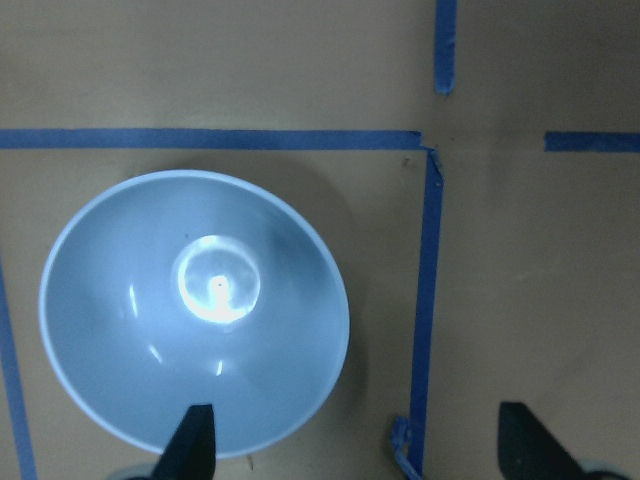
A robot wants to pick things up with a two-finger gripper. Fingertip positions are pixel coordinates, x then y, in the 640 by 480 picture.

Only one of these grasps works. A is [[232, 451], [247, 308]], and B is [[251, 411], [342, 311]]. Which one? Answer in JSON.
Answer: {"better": "A", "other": "too_narrow"}

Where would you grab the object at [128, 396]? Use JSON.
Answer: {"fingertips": [[241, 323], [341, 380]]}

